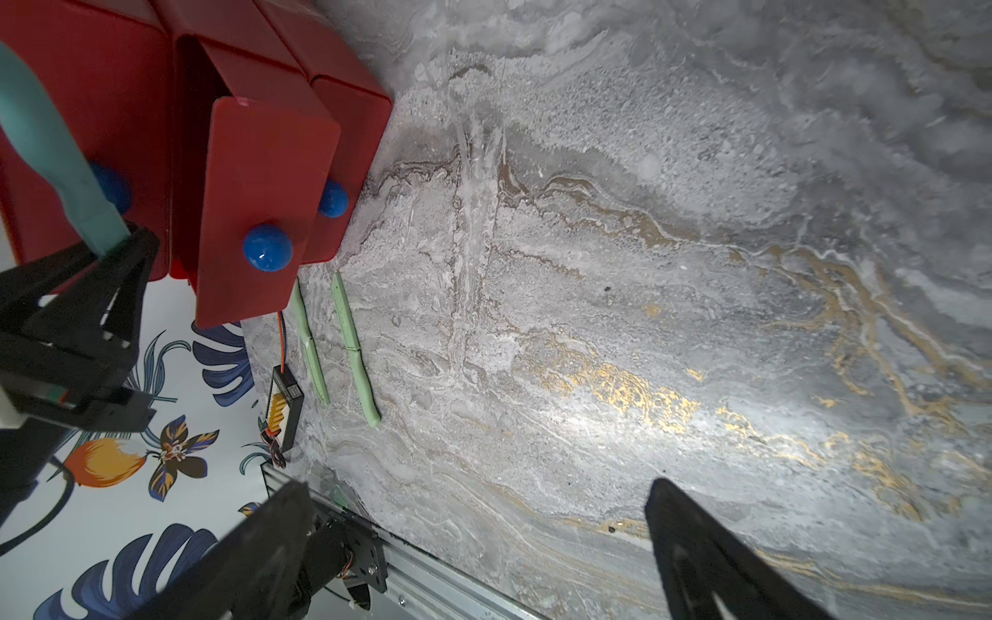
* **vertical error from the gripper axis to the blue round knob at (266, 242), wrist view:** up 18 millimetres
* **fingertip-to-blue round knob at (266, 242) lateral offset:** left 145 millimetres
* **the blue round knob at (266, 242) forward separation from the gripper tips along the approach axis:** 162 millimetres
